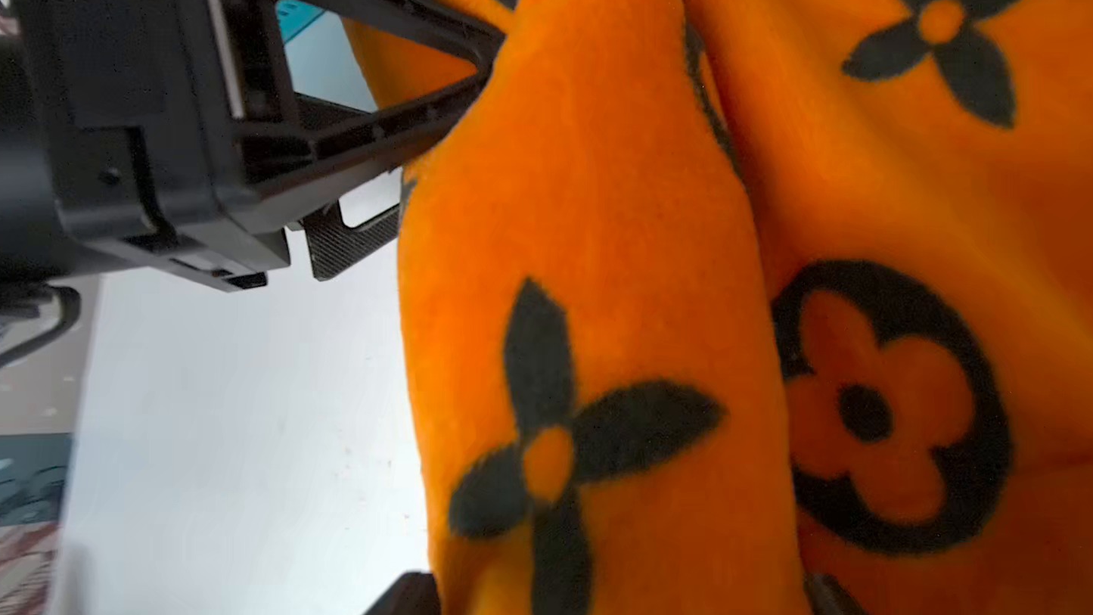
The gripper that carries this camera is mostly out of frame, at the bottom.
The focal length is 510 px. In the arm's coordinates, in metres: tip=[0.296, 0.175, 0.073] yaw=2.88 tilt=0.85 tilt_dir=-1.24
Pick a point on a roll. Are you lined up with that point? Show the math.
Roll: pixel (588, 329)
Spot straight below the gripper: (610, 599)
Error right in the image ≈ 0.005 m, ignoring height (the point only appears left of the landing spot because of the viewpoint)
Error up in the image ≈ 0.046 m
Image right, in the arm's axes = (cos(yaw), sin(yaw)) = (cos(2.88), sin(2.88)) = (-0.966, 0.259)
Image up, in the arm's axes = (-sin(yaw), cos(yaw)) = (-0.259, -0.966)
Move = error right * image right + error up * image up = 0.005 * (-0.966, 0.259) + 0.046 * (-0.259, -0.966) = (-0.017, -0.043) m
Goal = tip + move = (0.296, 0.175) + (-0.017, -0.043) = (0.279, 0.132) m
Length of the move = sqrt((-0.017)^2 + (-0.043)^2) = 0.046 m
Lined up (within 0.02 m)? 0.046 >= 0.02, so no
